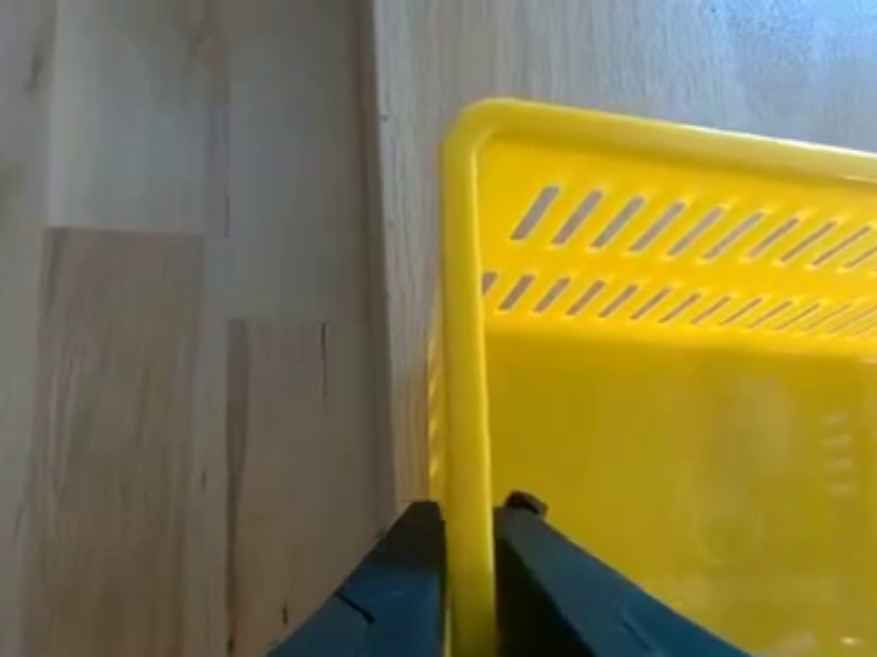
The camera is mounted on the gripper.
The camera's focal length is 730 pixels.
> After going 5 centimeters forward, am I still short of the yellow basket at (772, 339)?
Yes.
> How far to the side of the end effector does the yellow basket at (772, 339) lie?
8.0 centimeters right.
